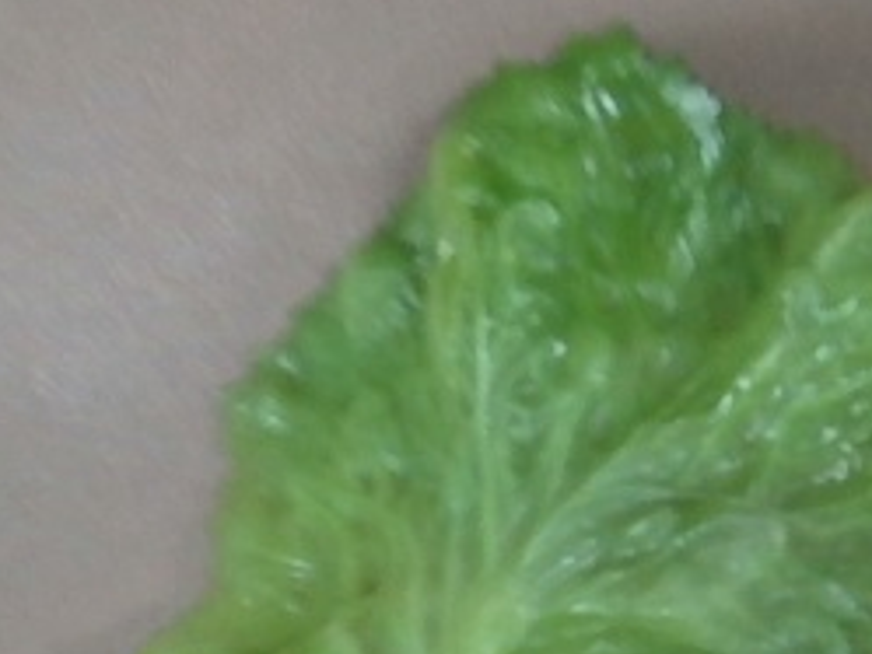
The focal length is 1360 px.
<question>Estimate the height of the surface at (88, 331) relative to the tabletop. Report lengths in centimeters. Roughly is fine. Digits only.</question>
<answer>0</answer>
